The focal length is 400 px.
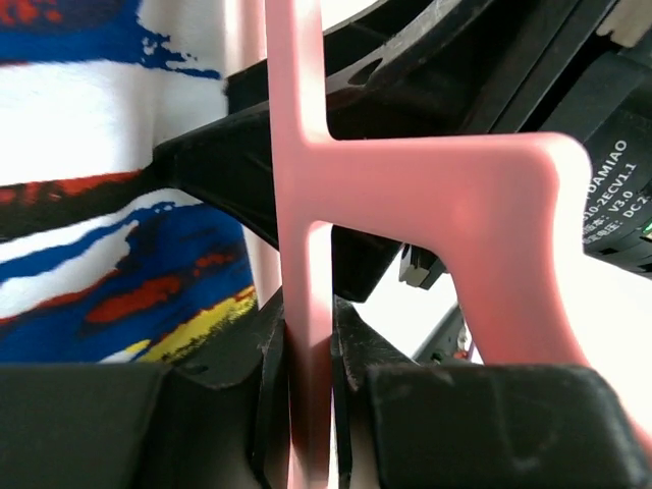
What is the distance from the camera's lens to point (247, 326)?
0.101 m

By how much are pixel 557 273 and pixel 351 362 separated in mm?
40

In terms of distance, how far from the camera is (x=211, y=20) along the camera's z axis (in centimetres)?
15.1

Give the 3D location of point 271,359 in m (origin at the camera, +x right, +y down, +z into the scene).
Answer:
(-0.012, 0.022, 0.082)

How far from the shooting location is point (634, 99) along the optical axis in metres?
0.091

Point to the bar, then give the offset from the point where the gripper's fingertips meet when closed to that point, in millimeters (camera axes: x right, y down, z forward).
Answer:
[306,265], offset (1, -13, -57)

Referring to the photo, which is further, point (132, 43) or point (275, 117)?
point (132, 43)

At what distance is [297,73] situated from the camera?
0.274 feet

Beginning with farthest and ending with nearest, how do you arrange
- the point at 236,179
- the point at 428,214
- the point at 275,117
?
the point at 236,179 > the point at 275,117 > the point at 428,214

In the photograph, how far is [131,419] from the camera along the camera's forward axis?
0.032m

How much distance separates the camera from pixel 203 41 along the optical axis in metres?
0.149

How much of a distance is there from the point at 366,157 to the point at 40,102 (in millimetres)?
95

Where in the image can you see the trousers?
[93, 204]

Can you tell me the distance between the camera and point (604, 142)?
0.319ft

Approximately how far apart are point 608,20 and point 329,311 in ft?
0.260

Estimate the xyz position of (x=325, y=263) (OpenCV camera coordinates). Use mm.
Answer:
(-1, 3, 95)

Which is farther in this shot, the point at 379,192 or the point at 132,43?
the point at 132,43

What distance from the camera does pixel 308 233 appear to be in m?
0.090

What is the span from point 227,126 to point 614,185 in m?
0.105
